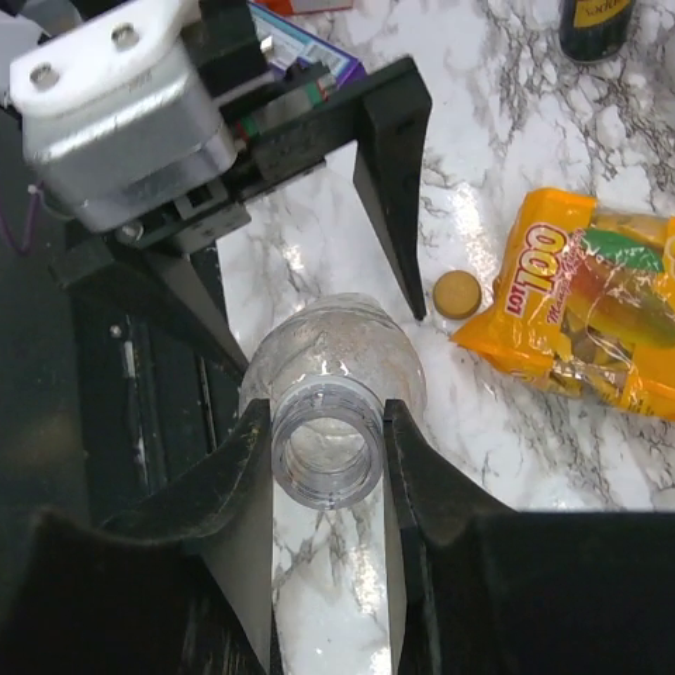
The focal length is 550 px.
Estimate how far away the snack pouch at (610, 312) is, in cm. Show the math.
Real size ≈ 12.5 cm
Edges: (592, 393), (633, 215)
Apparent size = sqrt((633 - 592)^2 + (393 - 215)^2) = 183 px
Depth = focal length * real size / apparent size = 550 * 12.5 / 183 = 37.6 cm
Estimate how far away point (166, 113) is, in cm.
11.6
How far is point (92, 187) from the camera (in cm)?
12.4
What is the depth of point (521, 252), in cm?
39.0
